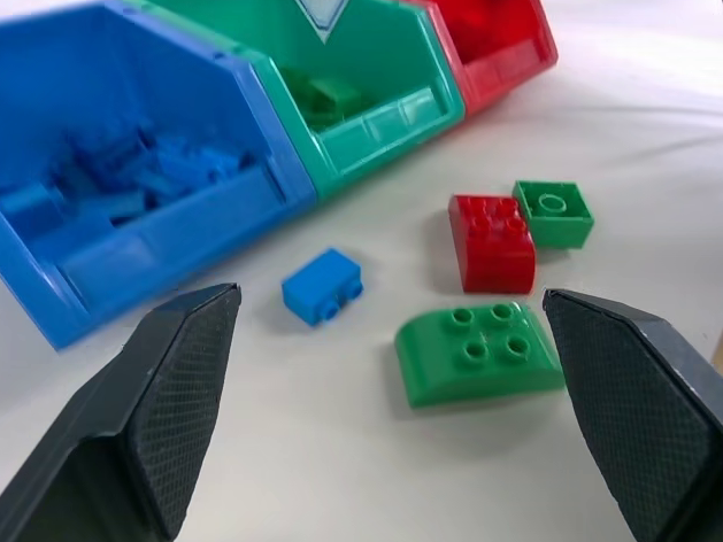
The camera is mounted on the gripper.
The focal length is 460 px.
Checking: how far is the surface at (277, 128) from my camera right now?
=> 203 mm
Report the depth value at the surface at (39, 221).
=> 206 mm
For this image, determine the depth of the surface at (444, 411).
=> 163 mm
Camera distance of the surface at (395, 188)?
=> 263 mm
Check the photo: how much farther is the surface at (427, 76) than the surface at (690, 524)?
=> 209 mm
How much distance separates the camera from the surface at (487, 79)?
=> 295 mm
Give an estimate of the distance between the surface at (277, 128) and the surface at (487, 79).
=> 163 mm
